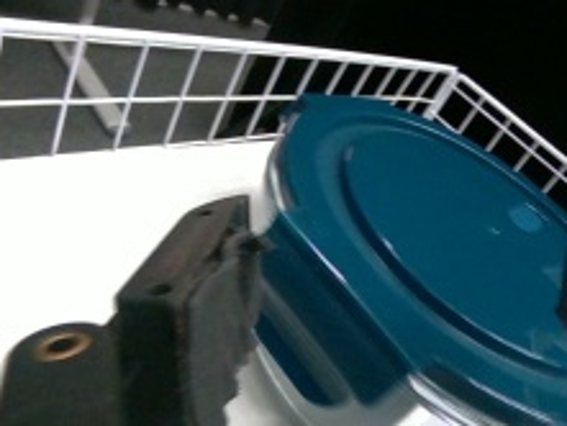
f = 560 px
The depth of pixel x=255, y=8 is 2.032 meters.
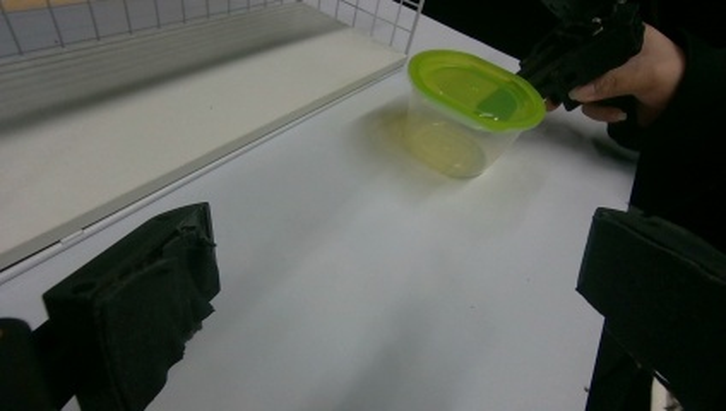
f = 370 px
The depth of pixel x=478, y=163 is 0.283 meters.
